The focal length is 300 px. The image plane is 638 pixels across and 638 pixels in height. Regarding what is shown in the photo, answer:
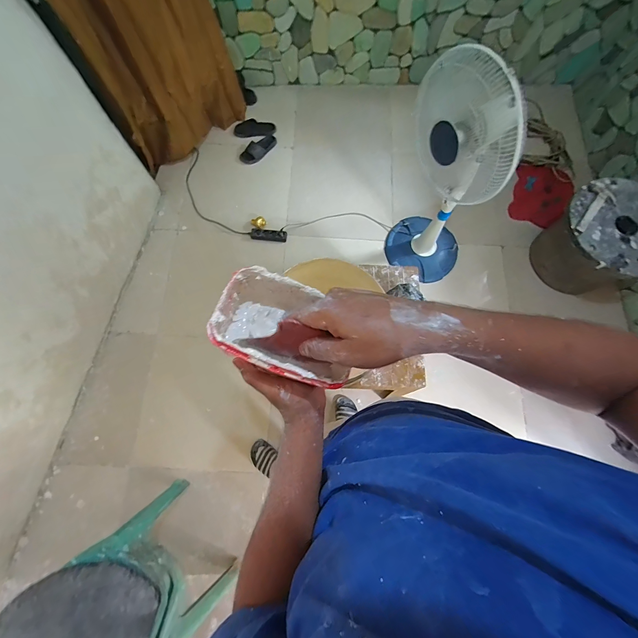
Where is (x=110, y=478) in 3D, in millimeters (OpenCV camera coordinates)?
(-961, 737, 1386)

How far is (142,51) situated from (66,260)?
0.91 m

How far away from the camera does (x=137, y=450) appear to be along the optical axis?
1433 mm

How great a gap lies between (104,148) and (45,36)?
375 mm

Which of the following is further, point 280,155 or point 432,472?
point 280,155

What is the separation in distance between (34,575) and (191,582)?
0.67 meters

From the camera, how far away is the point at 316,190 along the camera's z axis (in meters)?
1.77

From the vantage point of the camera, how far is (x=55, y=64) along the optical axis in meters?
1.02

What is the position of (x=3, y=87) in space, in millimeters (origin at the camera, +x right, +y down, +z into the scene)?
(-988, -724, 940)

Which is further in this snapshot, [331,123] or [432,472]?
[331,123]

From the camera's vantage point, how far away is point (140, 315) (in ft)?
5.04

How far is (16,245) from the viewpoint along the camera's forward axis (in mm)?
1102

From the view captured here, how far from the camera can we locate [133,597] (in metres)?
0.76

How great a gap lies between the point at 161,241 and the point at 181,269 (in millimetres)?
207

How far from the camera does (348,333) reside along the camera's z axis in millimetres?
256

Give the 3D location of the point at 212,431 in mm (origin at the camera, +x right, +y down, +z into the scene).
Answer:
(-507, 536, 1434)

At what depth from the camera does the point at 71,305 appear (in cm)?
130.7

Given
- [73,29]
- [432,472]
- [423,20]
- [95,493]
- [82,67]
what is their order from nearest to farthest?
[432,472] → [73,29] → [82,67] → [95,493] → [423,20]

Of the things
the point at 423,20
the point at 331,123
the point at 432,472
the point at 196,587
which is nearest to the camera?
the point at 432,472

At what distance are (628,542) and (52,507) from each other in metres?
1.92

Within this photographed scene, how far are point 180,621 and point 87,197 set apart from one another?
61.63 inches

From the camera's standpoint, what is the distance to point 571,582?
5.89 inches

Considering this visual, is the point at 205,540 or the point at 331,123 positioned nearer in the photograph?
the point at 205,540
